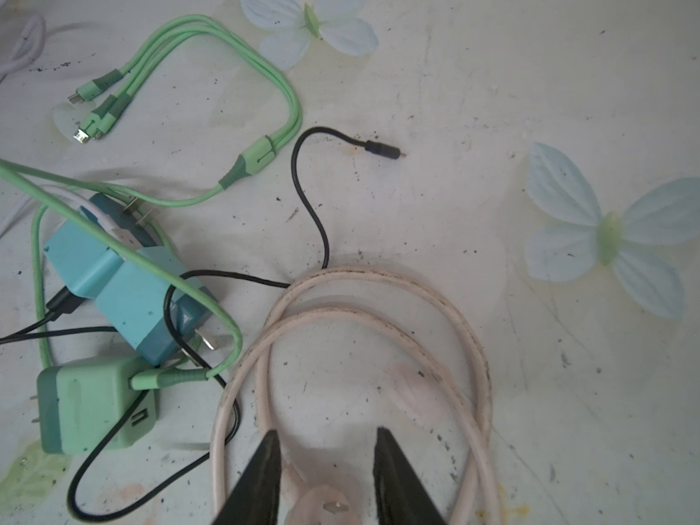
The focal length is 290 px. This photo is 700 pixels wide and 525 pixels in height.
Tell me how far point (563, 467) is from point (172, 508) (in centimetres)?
20.7

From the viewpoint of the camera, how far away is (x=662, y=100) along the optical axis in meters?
0.210

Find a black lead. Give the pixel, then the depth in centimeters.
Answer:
(310, 205), 18.8 centimeters

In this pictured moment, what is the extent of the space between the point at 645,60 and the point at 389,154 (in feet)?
0.596

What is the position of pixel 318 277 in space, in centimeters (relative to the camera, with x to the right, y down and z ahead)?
(-1.9, 0.8, 16.6)

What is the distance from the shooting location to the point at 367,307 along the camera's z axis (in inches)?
6.79

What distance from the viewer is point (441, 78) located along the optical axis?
21.4cm

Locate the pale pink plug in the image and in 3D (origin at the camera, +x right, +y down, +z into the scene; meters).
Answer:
(327, 506), at (-0.011, 0.106, 0.131)

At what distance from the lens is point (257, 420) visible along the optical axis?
0.497ft

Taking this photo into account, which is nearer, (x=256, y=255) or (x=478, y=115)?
(x=256, y=255)

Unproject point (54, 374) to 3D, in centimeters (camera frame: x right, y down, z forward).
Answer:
(-14.8, 5.2, 13.3)

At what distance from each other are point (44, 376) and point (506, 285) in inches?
9.86

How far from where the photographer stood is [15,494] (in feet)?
0.474

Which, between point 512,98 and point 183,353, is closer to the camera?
point 183,353

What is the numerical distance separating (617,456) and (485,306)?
92 millimetres

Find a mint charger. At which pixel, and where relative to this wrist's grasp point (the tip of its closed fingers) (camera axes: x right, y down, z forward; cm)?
(93, 409), offset (-11.7, 1.2, 3.9)

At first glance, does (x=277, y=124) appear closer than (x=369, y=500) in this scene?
No

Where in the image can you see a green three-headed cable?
(258,156)

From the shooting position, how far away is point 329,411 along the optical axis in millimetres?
159

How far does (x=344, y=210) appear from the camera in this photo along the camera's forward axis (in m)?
0.188

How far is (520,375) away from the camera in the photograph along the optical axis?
165 mm
